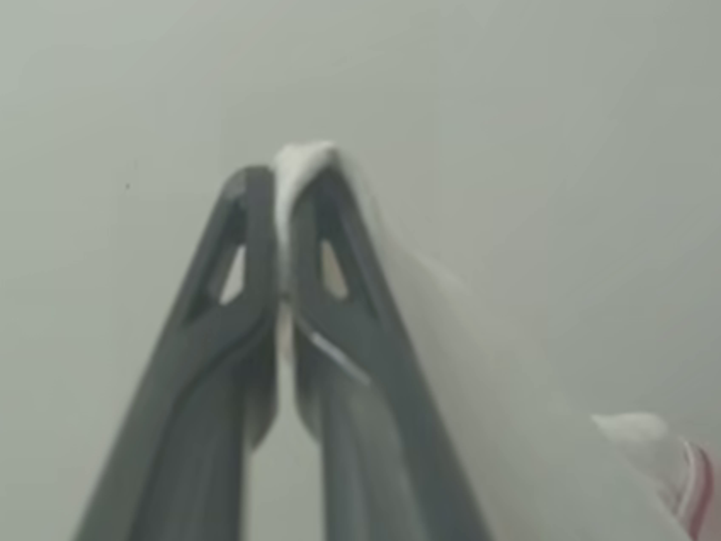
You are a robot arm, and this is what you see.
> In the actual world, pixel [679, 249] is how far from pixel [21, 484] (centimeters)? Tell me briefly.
The direct distance between pixel [679, 249] and pixel [21, 484] works out to 51.3 centimeters.
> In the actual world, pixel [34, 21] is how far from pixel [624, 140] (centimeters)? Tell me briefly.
The direct distance between pixel [34, 21] and pixel [624, 140] works out to 45.9 centimeters.
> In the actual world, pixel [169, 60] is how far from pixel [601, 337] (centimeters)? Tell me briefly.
The direct distance between pixel [169, 60] and pixel [601, 337] works out to 38.5 centimeters.
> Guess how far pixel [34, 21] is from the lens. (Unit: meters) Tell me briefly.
The estimated depth of pixel [34, 21] from the camera is 0.582 meters.
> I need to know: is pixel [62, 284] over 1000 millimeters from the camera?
no
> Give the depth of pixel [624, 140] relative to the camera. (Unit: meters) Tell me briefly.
From the viewpoint of this photo, pixel [624, 140] is 0.657 meters away.
